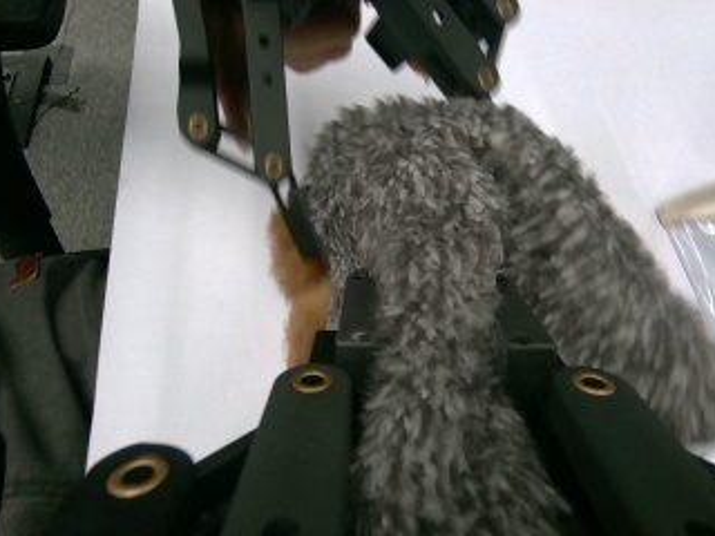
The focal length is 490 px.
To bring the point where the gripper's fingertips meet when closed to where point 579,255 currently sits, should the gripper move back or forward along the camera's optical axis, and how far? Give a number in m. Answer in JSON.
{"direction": "back", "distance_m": 0.021}

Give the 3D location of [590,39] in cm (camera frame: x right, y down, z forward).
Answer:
(16.8, -16.5, 34.1)

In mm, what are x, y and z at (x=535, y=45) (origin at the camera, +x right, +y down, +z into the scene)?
(125, -156, 335)

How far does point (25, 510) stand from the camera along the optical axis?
0.861 feet

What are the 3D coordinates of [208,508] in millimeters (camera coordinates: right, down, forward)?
(-19, 31, 64)

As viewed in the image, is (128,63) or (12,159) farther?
(128,63)

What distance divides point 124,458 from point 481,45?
0.149 m

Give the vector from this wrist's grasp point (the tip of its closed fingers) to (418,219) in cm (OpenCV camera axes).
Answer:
(-0.2, -1.5, -2.2)

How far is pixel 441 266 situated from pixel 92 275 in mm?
389

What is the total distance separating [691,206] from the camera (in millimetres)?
248

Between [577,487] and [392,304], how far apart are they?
37 millimetres

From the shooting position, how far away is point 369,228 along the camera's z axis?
95mm

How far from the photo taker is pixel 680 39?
1.132 ft

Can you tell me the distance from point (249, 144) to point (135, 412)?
0.440 feet

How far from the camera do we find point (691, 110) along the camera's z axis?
31.1 cm

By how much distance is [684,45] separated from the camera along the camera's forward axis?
0.341 metres

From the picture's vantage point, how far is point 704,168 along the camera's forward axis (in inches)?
11.29

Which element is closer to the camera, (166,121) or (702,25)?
(166,121)

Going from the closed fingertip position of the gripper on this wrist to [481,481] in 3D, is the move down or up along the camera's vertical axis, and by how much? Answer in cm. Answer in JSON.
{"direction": "down", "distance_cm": 2.0}

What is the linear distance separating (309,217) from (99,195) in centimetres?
109.0

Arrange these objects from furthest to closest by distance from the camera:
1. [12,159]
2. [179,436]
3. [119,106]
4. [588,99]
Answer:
[119,106], [12,159], [588,99], [179,436]

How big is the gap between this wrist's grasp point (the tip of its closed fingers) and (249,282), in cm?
14.7

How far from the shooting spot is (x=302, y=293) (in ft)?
0.791

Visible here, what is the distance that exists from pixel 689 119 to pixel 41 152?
1252 mm

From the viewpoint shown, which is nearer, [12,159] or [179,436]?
[179,436]

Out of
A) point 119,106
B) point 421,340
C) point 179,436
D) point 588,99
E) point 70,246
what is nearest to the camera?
point 421,340

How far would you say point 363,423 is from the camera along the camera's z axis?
0.224 ft
